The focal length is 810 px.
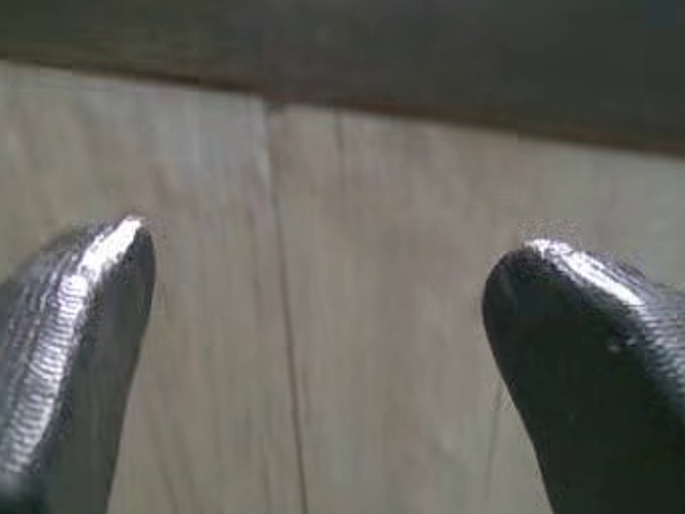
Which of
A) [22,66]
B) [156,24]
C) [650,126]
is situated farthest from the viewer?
[22,66]

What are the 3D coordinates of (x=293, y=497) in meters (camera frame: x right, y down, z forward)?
(-0.044, 0.207, 0.720)

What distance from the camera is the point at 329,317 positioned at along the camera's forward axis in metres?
0.578

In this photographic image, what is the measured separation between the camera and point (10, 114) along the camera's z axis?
0.617 metres

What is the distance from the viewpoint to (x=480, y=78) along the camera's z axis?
0.413 m

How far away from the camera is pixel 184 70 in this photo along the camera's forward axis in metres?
0.493

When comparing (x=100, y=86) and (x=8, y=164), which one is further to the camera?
(x=8, y=164)

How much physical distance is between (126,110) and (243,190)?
103mm

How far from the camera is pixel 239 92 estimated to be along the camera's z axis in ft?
1.626

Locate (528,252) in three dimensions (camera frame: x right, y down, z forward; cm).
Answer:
(2.2, -0.1, 9.9)

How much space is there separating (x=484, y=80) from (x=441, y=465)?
0.310m

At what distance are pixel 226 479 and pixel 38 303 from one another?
71.5cm

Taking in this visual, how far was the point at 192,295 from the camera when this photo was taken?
2.082ft

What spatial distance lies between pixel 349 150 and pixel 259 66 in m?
0.074

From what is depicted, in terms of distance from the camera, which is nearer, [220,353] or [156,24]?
[156,24]

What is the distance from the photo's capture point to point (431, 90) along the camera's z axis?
1.411ft

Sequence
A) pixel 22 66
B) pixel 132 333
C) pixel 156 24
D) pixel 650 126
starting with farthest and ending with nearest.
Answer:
1. pixel 22 66
2. pixel 156 24
3. pixel 650 126
4. pixel 132 333

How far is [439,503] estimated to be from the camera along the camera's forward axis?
633 millimetres

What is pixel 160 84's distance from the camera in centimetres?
52.3

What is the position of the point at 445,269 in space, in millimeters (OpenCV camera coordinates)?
(62, 7, 510)

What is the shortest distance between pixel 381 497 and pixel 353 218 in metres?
0.258

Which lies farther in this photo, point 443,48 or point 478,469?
point 478,469
